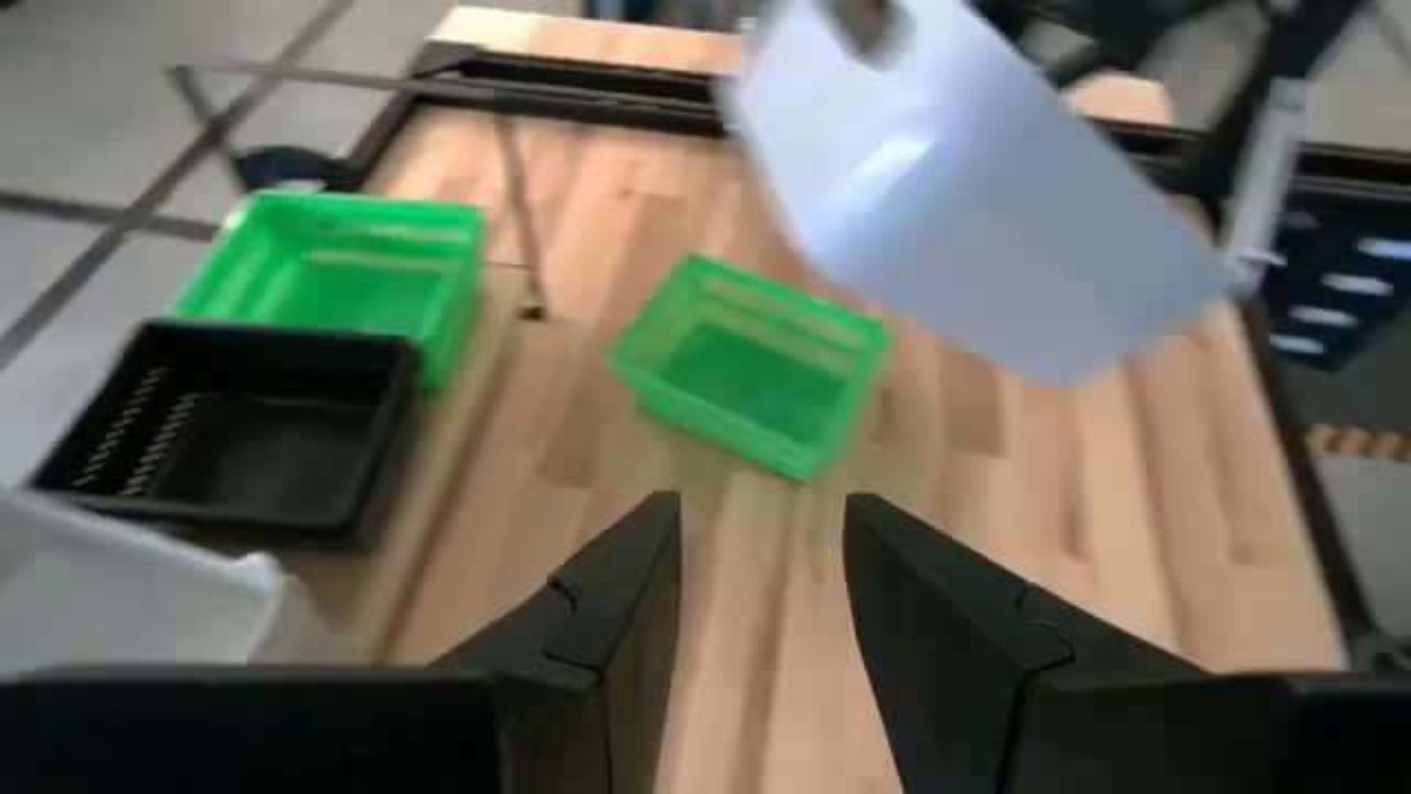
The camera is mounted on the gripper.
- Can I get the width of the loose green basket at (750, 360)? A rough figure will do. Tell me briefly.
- Somewhere near 16 cm.
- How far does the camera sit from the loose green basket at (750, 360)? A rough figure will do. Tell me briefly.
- 51 cm or so.
